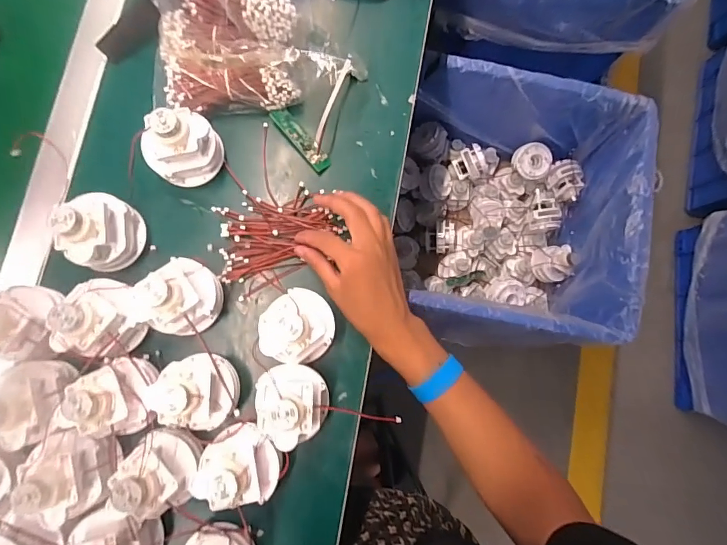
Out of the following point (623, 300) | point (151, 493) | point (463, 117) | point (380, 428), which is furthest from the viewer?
point (380, 428)

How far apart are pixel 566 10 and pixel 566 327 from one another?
0.584m

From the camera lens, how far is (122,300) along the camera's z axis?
39.3 cm

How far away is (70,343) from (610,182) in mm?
831

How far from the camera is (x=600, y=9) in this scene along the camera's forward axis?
0.760 metres

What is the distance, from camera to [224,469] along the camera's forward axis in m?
0.332

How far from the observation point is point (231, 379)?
1.299 feet

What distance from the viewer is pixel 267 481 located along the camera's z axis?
38.2 cm

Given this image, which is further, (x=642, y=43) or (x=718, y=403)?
(x=718, y=403)

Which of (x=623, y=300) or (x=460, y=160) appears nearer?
(x=623, y=300)

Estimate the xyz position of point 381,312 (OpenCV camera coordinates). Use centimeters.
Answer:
(1.7, 3.8, 39.9)

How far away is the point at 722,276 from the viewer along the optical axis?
1101 millimetres

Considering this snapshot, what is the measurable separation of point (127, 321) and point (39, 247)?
0.140 m

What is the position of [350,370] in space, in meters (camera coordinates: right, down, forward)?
(-0.014, 0.101, 0.433)

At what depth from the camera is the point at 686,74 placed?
4.721ft

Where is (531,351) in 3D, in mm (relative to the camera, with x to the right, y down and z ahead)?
(446, 209, 1114)

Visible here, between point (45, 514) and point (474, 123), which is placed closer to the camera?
point (45, 514)

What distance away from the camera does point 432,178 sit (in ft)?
2.746

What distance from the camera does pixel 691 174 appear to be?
53.95 inches

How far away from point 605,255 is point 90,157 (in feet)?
2.456

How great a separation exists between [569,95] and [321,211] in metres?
0.514

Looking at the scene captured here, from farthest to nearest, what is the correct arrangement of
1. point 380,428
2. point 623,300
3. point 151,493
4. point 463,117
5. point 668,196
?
1. point 668,196
2. point 380,428
3. point 463,117
4. point 623,300
5. point 151,493

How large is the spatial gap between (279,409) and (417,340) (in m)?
0.142
